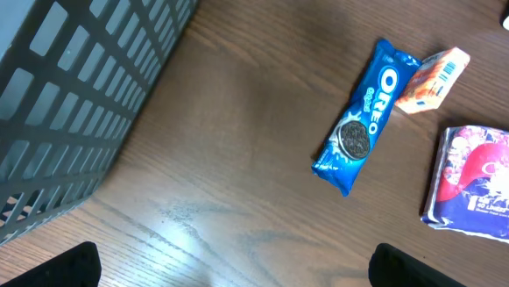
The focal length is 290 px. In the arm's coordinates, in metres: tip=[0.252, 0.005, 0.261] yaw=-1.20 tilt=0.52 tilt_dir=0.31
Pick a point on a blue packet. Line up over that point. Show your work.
Blue packet: pixel (393, 66)
Spot straight below the gripper: (225, 198)
Gap right in the picture ~ 0.207 m
Gap up in the picture ~ 0.166 m
Picture right, in the arm's axes = (cos(yaw), sin(yaw)) = (cos(-1.20), sin(-1.20)) = (0.362, -0.932)
Picture up, in the arm's axes = (-sin(yaw), cos(yaw)) = (0.932, 0.362)
Move = gap right * picture right + gap up * picture up = 0.207 * (0.362, -0.932) + 0.166 * (0.932, 0.362) = (0.230, -0.133) m
New position = tip + move = (0.252, 0.005) + (0.230, -0.133) = (0.482, -0.128) m
Length of the move = sqrt(0.230**2 + (-0.133)**2) = 0.266 m
Already lined up (within 0.02 m)? 0.266 >= 0.02, so no
